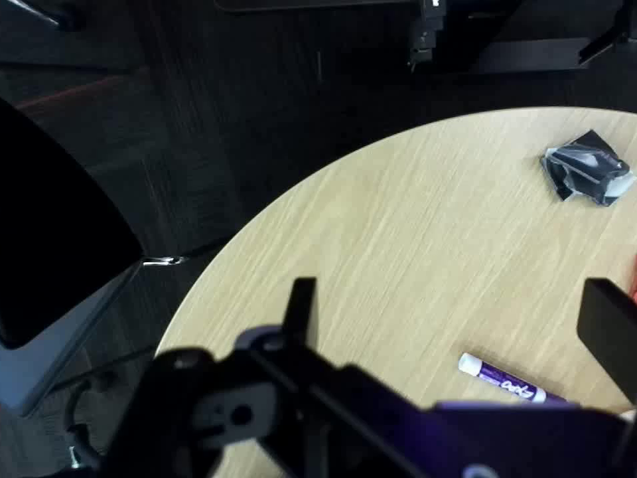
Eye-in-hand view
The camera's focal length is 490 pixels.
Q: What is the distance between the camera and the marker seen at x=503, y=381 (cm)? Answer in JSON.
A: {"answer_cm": 49.2}
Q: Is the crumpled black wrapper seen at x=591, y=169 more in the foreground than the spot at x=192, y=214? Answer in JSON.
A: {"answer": true}
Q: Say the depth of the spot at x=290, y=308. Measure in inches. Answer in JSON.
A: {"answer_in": 5.3}
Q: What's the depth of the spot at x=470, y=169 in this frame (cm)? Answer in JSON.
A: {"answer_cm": 48.1}
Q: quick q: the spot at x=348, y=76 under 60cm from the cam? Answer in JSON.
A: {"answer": false}
